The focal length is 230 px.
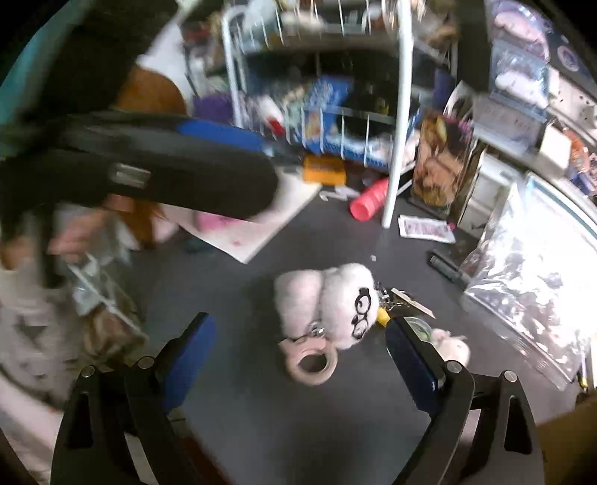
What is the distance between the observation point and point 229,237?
0.989 ft

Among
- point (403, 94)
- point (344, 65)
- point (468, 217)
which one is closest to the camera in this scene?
point (403, 94)

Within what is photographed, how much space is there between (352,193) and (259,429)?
347 millimetres

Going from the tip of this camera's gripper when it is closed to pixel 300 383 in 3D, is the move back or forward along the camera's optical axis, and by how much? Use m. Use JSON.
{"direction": "forward", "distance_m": 0.042}

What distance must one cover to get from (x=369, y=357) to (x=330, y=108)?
0.997ft

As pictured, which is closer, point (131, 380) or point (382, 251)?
point (131, 380)

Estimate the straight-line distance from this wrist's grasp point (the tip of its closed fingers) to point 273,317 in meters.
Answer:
0.096

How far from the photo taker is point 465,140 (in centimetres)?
21.5

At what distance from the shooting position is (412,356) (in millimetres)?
80

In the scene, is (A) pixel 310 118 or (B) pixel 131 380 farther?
(A) pixel 310 118

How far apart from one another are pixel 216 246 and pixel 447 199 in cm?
34.1

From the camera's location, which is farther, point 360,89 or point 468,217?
point 468,217

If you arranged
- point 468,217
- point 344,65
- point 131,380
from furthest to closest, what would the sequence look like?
point 344,65, point 468,217, point 131,380

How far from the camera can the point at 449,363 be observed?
6.8 cm

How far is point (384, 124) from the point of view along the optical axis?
23.0 cm

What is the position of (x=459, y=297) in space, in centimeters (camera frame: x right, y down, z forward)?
(18.2, 4.9, 20.9)

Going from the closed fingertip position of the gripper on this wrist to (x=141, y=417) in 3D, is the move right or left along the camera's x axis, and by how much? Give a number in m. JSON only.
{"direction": "left", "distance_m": 0.046}

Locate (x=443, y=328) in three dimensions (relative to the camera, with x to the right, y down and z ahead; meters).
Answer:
(0.146, 0.074, 0.189)

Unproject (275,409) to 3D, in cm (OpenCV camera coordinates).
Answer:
(-1.8, 12.6, 15.6)

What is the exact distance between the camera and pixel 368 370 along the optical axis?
173 millimetres

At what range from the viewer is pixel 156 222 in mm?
303

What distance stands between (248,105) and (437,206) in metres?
0.414

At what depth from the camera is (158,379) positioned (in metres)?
0.061

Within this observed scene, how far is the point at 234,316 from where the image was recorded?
221 millimetres

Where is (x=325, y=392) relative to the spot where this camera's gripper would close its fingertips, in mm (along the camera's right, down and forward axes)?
(21, 77, 35)

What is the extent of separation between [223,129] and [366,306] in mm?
168

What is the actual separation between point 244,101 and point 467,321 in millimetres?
538
